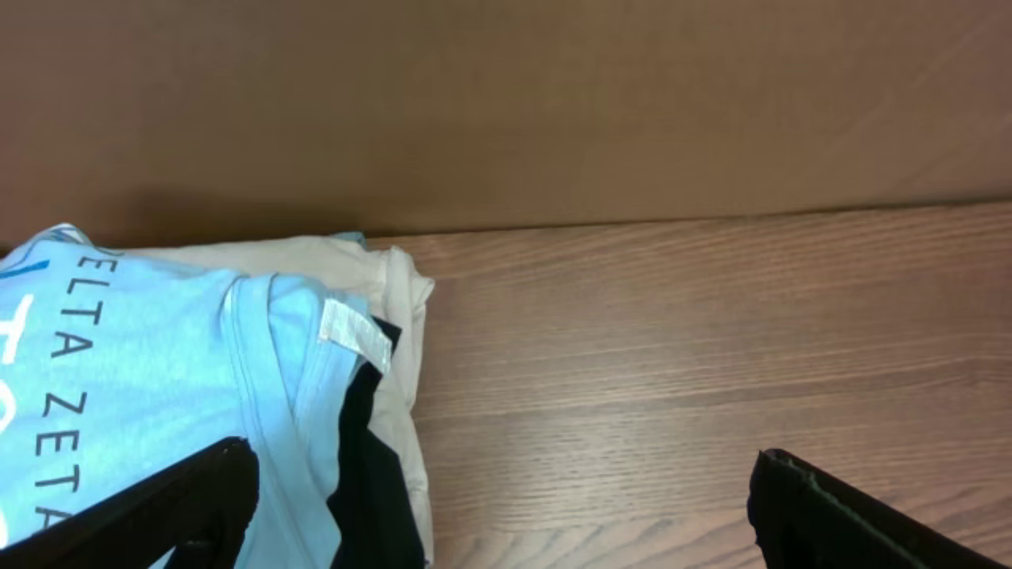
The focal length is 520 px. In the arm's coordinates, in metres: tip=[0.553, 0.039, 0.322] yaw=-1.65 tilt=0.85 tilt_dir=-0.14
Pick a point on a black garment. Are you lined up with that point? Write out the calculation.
Black garment: at (370, 504)
Spot straight below the gripper: (477, 491)
Offset right in the image: about -0.060 m
Offset up in the image: about -0.010 m
Image right, in the arm's axes = (cos(yaw), sin(yaw)) = (cos(-1.65), sin(-1.65)) = (-0.079, -0.997)
Image up, in the arm's axes = (-sin(yaw), cos(yaw)) = (0.997, -0.079)
Move = offset right * image right + offset up * image up = -0.060 * (-0.079, -0.997) + (-0.010) * (0.997, -0.079) = (-0.005, 0.061) m
New position = tip + move = (0.553, 0.039) + (-0.005, 0.061) = (0.548, 0.100) m
Distance to move = sqrt((-0.005)^2 + 0.061^2) = 0.061 m
Lined up (within 0.02 m)? 0.061 >= 0.02, so no
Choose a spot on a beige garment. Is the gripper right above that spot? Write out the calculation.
Beige garment: at (377, 275)
Spot straight below the gripper: (477, 491)
Offset right in the image: about -0.080 m
Offset up in the image: about 0.148 m
Image right, in the arm's axes = (cos(yaw), sin(yaw)) = (cos(-1.65), sin(-1.65)) = (-0.079, -0.997)
Image up, in the arm's axes = (-sin(yaw), cos(yaw)) = (0.997, -0.079)
Move = offset right * image right + offset up * image up = -0.080 * (-0.079, -0.997) + 0.148 * (0.997, -0.079) = (0.154, 0.068) m
New position = tip + move = (0.553, 0.039) + (0.154, 0.068) = (0.707, 0.107) m
Distance to move = sqrt(0.154^2 + 0.068^2) = 0.168 m
Lined up (within 0.02 m)? 0.168 >= 0.02, so no
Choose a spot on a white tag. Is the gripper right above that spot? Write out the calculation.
White tag: at (350, 329)
Spot straight below the gripper: (477, 491)
Offset right in the image: about -0.073 m
Offset up in the image: about 0.078 m
Image right, in the arm's axes = (cos(yaw), sin(yaw)) = (cos(-1.65), sin(-1.65)) = (-0.079, -0.997)
Image up, in the arm's axes = (-sin(yaw), cos(yaw)) = (0.997, -0.079)
Move = offset right * image right + offset up * image up = -0.073 * (-0.079, -0.997) + 0.078 * (0.997, -0.079) = (0.084, 0.067) m
New position = tip + move = (0.553, 0.039) + (0.084, 0.067) = (0.637, 0.106) m
Distance to move = sqrt(0.084^2 + 0.067^2) = 0.107 m
Lined up (within 0.02 m)? 0.107 >= 0.02, so no
